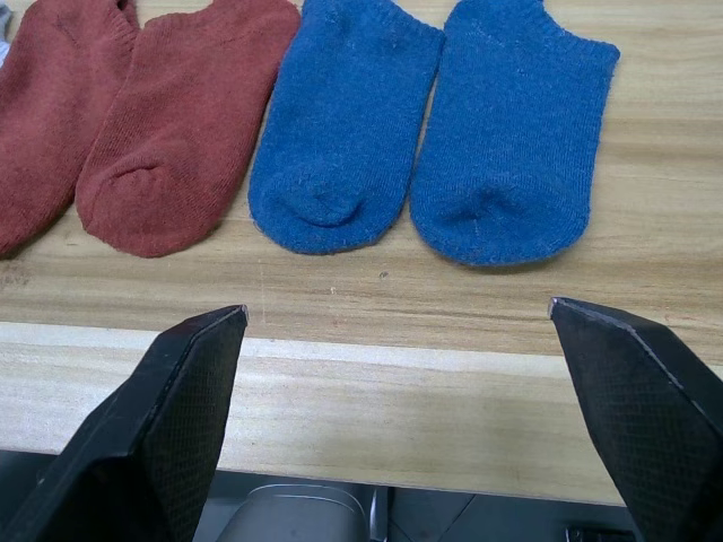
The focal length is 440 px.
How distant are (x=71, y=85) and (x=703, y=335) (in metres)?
0.320

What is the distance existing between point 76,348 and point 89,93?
13.7 centimetres

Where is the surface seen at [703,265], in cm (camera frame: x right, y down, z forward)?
(13.9, 0.0, 17.9)

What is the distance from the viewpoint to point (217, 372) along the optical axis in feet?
0.272

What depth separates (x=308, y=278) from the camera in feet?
0.616

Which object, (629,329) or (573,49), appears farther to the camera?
(573,49)

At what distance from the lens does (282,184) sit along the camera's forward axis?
0.625 feet

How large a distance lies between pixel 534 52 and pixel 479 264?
4.74 inches

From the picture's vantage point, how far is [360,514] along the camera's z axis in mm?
258

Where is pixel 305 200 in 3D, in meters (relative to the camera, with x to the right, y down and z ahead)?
(-0.025, -0.028, 0.189)

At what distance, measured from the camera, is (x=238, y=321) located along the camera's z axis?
0.320 feet

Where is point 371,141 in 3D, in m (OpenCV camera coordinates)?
(0.003, -0.057, 0.202)

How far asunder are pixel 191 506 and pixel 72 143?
0.215 meters

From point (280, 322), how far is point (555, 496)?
0.120 meters

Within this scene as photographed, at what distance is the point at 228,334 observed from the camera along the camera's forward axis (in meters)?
0.091

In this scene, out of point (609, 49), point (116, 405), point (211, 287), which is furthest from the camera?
point (609, 49)

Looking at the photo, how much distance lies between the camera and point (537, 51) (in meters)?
0.220

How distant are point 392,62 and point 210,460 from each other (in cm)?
20.2

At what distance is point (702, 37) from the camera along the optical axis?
22.5cm

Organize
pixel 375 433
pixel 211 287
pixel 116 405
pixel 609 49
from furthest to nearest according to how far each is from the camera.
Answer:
pixel 609 49 → pixel 211 287 → pixel 375 433 → pixel 116 405

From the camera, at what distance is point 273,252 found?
0.193 metres

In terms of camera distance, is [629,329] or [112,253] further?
[112,253]

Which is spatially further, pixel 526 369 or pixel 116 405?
pixel 526 369
